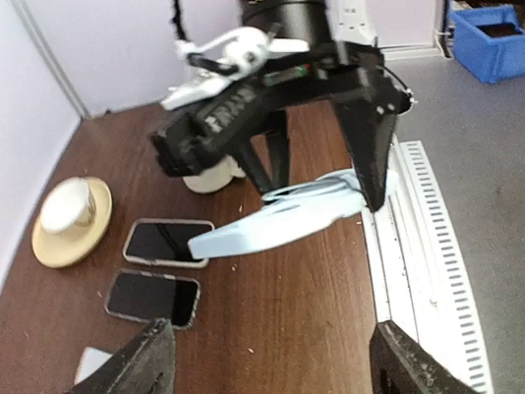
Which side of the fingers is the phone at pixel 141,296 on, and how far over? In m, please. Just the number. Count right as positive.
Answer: -0.191
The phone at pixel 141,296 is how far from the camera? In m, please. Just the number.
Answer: 0.435
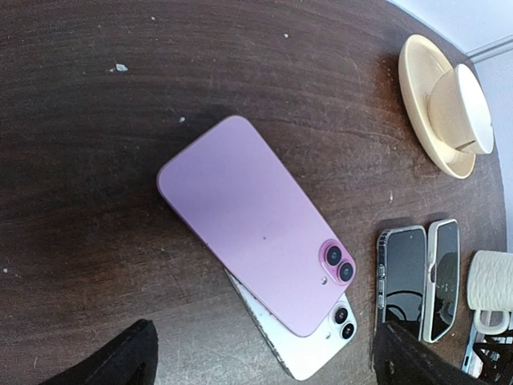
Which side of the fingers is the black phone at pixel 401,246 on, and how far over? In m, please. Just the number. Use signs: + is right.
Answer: 0.128
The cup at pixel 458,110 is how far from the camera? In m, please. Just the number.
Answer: 0.230
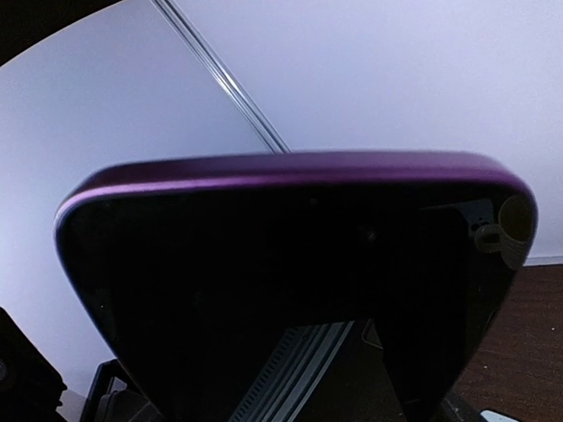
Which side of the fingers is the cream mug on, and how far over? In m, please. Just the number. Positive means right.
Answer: 0.030
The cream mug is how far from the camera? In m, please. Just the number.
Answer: 0.043
